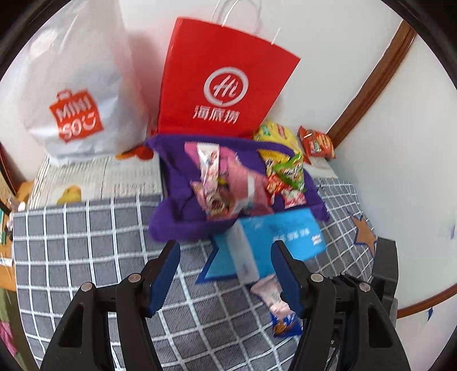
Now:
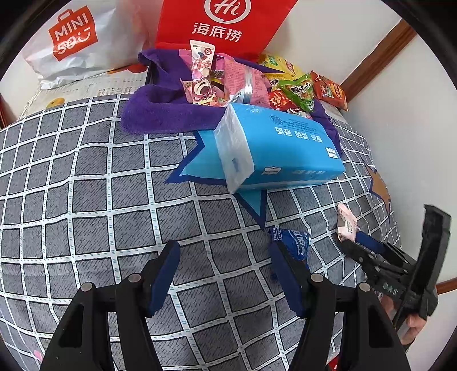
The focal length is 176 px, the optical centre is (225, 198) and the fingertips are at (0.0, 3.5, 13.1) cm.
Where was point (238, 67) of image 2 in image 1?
[241, 172]
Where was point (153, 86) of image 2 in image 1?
[171, 197]
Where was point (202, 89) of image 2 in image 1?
[213, 202]
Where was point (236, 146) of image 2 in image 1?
[245, 257]
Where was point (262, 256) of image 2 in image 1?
[266, 321]
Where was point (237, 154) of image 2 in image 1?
[246, 262]
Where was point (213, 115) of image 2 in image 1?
[223, 225]
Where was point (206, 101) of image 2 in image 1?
[217, 212]
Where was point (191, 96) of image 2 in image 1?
[203, 201]
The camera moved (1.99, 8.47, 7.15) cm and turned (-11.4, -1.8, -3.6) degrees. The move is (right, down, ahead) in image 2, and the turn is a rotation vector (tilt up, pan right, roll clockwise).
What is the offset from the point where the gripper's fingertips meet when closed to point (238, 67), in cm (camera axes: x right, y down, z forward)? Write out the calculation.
In image 1: (241, 172)
Lens distortion: too large to triangulate
Depth by eye: about 18.6 cm
Right of the camera: about 1.7 cm
Down from the camera: about -17.5 cm
Offset = (right, down, depth) - fingertips = (1.7, -17.5, 18.6) - (0.0, 3.5, 13.1) = (1.7, -21.0, 5.5) cm
Would the fingertips close on that exact spot? no
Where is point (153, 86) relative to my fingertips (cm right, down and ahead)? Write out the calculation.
In image 1: (171, 197)
Lens distortion: too large to triangulate
Depth by eye: about 17.0 cm
Right of the camera: about -8.8 cm
Down from the camera: about -13.8 cm
Offset = (right, down, depth) - fingertips = (-8.8, -13.8, 17.0) - (0.0, 3.5, 13.1) = (-8.8, -17.3, 3.9) cm
Would the fingertips close on that exact spot? no
